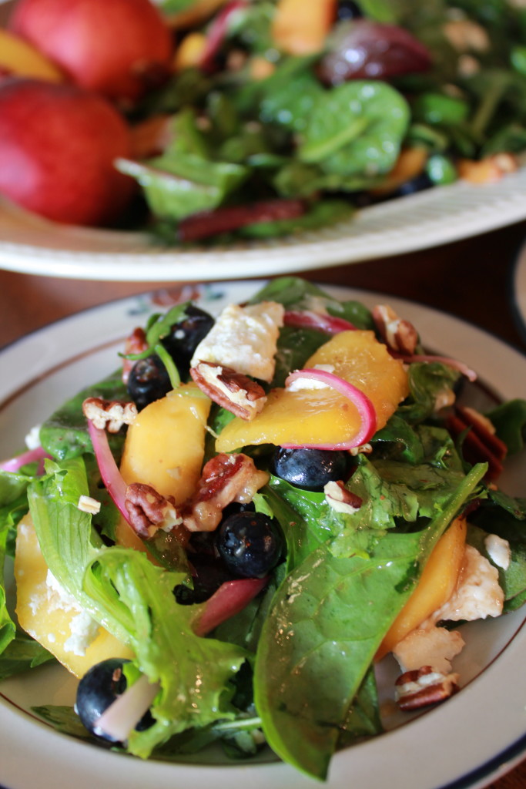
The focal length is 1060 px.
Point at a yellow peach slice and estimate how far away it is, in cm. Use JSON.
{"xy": [326, 403], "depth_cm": 26.5}
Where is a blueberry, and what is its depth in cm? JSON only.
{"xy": [103, 694], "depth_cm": 24.0}
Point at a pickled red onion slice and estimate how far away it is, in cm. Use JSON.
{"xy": [108, 467], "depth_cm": 27.6}
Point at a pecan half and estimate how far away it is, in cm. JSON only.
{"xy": [222, 490], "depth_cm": 26.5}
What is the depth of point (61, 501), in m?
0.266
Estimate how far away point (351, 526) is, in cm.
25.5
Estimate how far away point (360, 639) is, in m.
0.247
